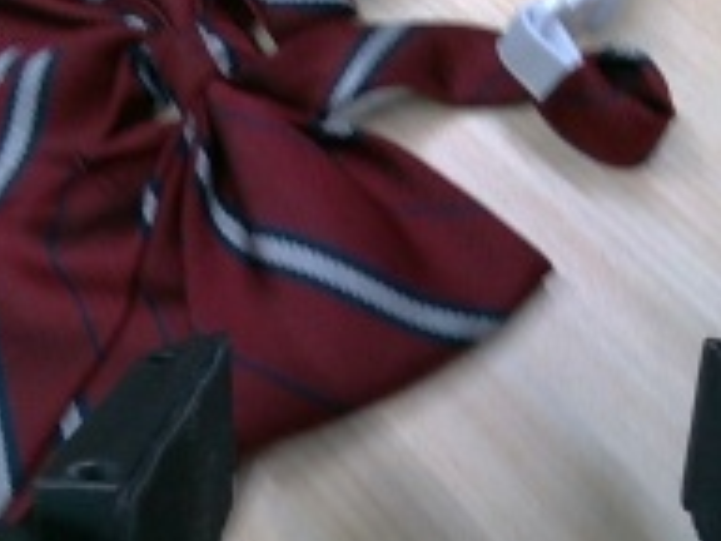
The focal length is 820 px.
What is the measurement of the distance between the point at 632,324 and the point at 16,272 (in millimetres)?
102

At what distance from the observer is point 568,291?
0.437 ft

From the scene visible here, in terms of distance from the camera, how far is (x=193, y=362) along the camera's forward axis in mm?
87

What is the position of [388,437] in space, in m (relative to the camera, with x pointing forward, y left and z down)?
(0.126, -0.004, 0.026)

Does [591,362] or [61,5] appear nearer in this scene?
[591,362]

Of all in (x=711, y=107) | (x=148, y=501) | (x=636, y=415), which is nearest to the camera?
(x=148, y=501)

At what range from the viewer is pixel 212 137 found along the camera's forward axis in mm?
135

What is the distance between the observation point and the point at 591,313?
5.17 inches

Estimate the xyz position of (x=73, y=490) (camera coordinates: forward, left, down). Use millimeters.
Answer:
(63, 22, 17)

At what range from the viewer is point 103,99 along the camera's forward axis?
14.9 cm

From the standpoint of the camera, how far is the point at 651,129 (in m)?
0.14

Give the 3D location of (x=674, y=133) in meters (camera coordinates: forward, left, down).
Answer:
(0.143, -0.055, -0.024)

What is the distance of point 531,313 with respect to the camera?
0.13 metres

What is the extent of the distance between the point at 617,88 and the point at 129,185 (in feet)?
0.27

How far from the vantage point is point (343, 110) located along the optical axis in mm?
146

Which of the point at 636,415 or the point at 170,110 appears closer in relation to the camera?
the point at 636,415

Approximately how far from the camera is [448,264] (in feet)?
0.43

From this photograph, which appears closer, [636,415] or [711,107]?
[636,415]

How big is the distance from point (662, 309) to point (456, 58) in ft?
0.18

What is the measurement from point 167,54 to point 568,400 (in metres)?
0.09

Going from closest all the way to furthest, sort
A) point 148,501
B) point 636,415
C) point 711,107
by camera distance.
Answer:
point 148,501 → point 636,415 → point 711,107
